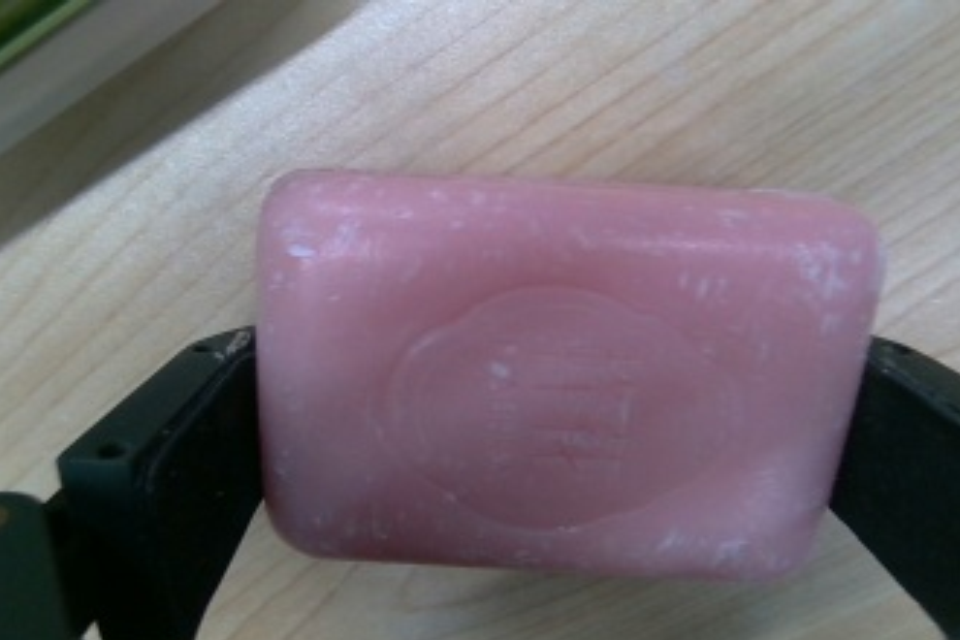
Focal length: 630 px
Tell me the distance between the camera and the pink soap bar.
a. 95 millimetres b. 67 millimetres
b
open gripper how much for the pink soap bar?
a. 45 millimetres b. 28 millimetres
a
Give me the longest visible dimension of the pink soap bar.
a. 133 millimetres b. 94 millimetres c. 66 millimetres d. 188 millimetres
c
